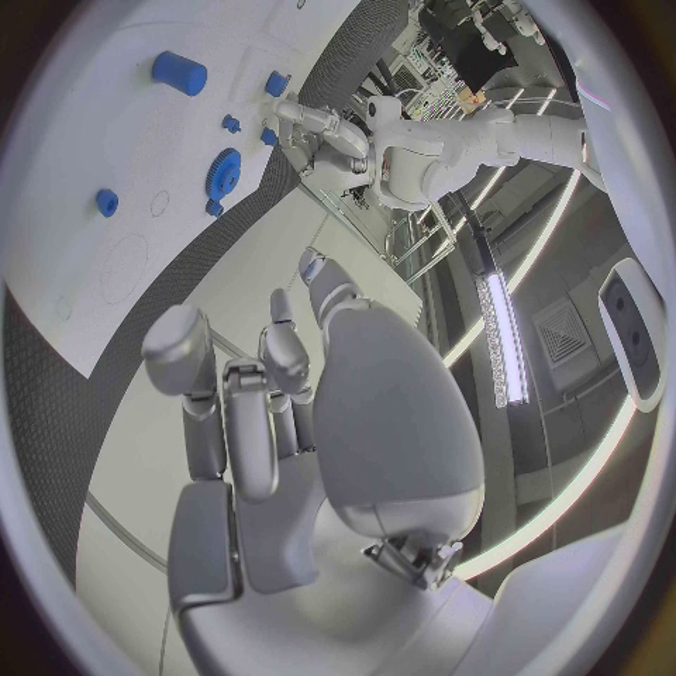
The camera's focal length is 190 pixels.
Compared to point (x=233, y=192), how much farther from the lens is point (x=365, y=265) in inches?
Answer:
45.3 in
Please tell me the depth of point (x=220, y=313) as seen from the camera. Give it in inches.
Answer:
38.7 in
Find the depth of point (x=180, y=264). Give it in inches.
Answer:
10.0 in
how far away is point (x=164, y=280) from the camera in this shot
Give it in inches.
Answer:
8.8 in
